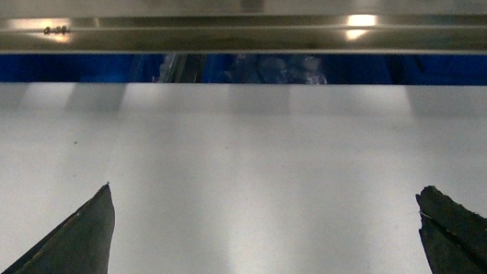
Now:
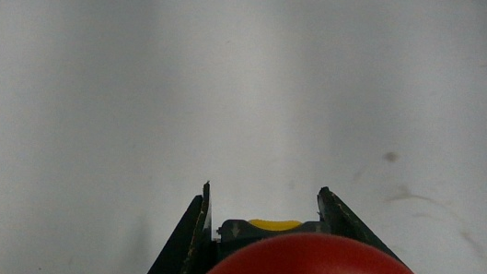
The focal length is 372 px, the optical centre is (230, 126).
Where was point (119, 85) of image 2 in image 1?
[176, 234]
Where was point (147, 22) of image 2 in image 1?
[193, 188]
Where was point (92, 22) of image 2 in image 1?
[158, 190]
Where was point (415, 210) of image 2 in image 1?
out of view
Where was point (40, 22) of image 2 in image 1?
[125, 192]
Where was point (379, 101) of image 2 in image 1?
[356, 234]
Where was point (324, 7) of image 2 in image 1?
[313, 167]
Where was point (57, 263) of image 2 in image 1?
out of view
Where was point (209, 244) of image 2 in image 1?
on the gripper
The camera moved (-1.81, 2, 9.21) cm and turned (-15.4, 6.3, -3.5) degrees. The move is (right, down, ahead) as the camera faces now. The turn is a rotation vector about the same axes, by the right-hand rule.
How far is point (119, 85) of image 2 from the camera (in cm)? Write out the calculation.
In image 1: (176, 234)
Lens distortion: small
With the camera's turn undone = (176, 234) rotated by (15.4, -6.3, 3.5) degrees = (133, 128)
Disparity in y = 128 − 85 = 43 px
Pixels from centre = 128 − 126 = 2 px
Depth = (focal length × move down − pixels from centre × move ahead) / disparity = (372 × 2 − 2 × 9.21) / 43 = (744 − 18.42) / 43 = 725.58 / 43 = 16.9 cm
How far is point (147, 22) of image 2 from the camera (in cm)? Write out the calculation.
In image 1: (193, 188)
Lens distortion: small
With the camera's turn undone = (193, 188) rotated by (15.4, -6.3, 3.5) degrees = (151, 84)
Disparity in y = 84 − 22 = 62 px
Pixels from centre = 84 − 126 = -42 px
Depth = (focal length × move down − pixels from centre × move ahead) / disparity = (372 × 2 − (-42) × 9.21) / 62 = (744 − (-386.82)) / 62 = 1130.82 / 62 = 18.2 cm
